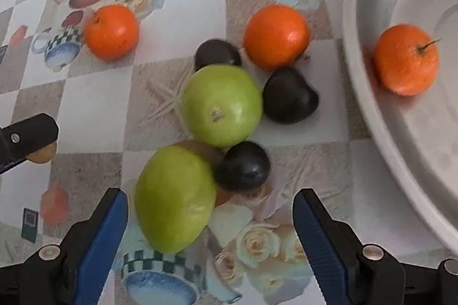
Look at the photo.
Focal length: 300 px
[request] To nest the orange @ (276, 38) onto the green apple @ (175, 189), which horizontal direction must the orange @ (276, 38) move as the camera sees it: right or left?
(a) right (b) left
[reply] b
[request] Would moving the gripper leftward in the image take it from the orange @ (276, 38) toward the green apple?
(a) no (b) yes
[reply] b
